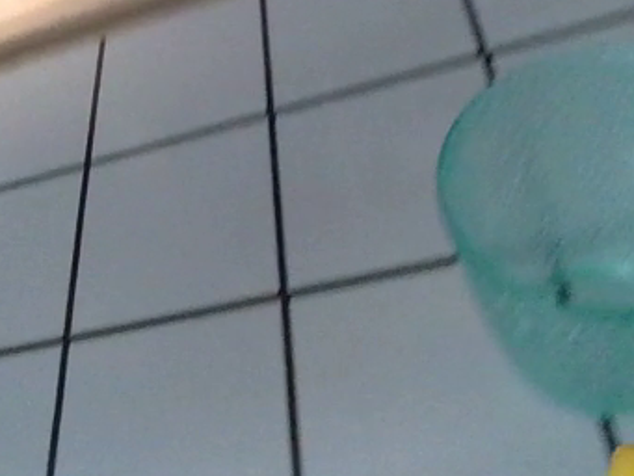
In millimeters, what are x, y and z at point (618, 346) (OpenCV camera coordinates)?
(67, 24, 174)

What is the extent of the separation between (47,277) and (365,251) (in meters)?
0.150

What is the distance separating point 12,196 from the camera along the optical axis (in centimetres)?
37.1

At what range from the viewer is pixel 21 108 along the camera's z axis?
0.409m

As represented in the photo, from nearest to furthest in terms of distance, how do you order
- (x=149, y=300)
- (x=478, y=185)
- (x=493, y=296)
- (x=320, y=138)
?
(x=493, y=296)
(x=478, y=185)
(x=149, y=300)
(x=320, y=138)

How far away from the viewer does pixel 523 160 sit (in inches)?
8.61

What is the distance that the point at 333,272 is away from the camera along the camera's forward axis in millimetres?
295

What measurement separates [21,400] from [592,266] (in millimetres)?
230

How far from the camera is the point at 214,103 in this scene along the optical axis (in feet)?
1.203

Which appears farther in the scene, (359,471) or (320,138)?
(320,138)

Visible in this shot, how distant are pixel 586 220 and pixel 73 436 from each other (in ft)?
0.675

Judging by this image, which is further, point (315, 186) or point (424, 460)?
point (315, 186)

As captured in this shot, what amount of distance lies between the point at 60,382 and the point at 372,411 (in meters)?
0.134

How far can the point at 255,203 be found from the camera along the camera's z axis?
32.5cm

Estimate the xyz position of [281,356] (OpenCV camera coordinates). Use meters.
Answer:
(-0.014, 0.045, 0.281)

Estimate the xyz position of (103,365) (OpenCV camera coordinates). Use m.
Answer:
(-0.089, 0.053, 0.300)

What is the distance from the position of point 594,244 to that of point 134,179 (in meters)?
0.207

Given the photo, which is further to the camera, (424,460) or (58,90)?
(58,90)

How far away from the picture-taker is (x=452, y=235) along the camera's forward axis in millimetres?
179

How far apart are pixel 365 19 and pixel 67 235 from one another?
0.596ft

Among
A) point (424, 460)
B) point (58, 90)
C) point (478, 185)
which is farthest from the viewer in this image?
point (58, 90)

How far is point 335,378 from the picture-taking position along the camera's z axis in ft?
0.888

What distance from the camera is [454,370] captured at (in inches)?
10.28
